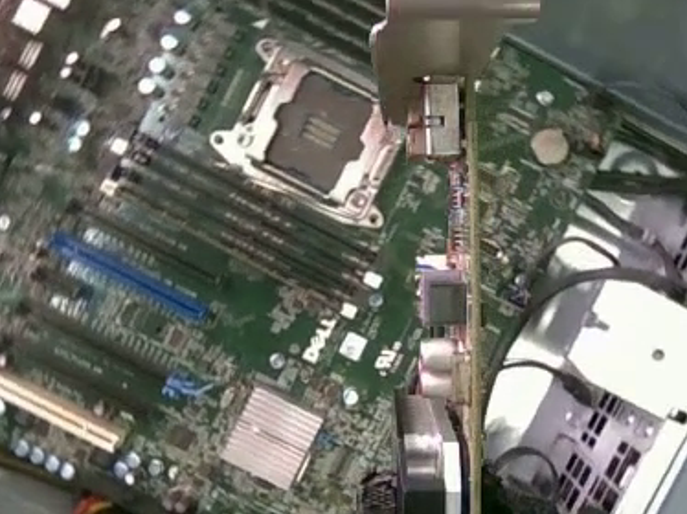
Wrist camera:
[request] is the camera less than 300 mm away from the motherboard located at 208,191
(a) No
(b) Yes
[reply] (a)
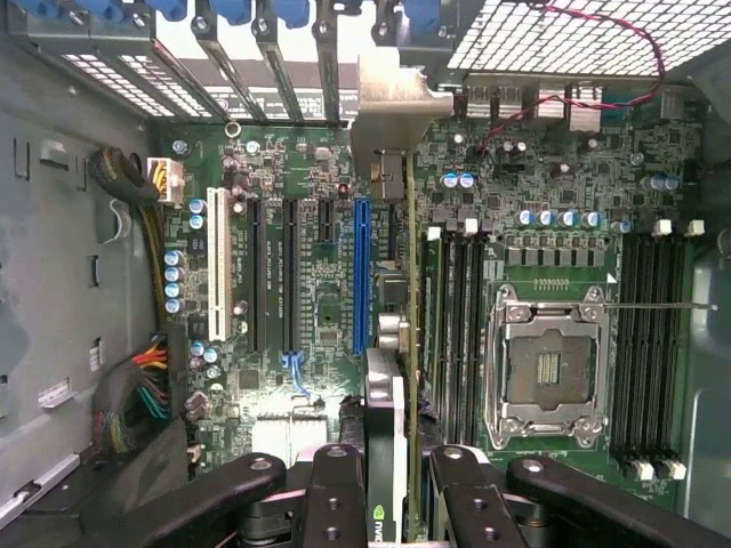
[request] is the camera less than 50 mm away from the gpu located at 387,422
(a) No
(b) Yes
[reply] (a)
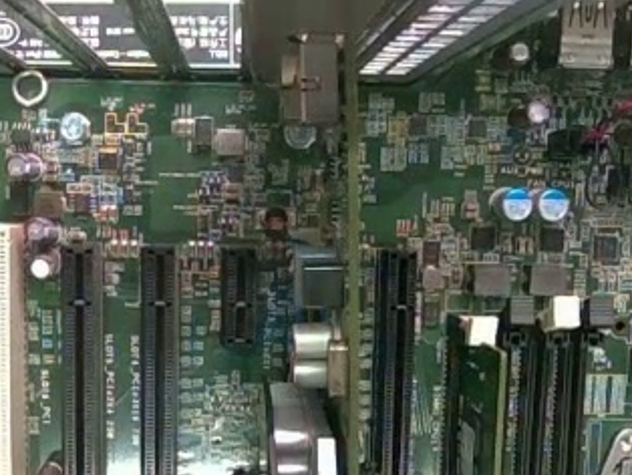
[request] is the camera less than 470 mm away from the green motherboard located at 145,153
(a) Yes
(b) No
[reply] (a)
